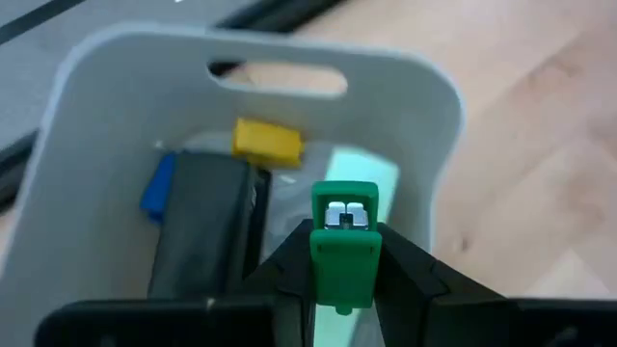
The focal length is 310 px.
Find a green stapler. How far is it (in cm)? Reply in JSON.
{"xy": [344, 231], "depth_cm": 7.6}
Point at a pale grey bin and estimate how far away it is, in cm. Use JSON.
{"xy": [439, 125], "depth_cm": 11.8}
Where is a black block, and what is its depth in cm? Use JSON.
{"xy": [201, 222], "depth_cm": 11.7}
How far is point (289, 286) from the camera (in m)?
0.063
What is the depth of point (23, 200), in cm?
9.5
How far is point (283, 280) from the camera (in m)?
0.065
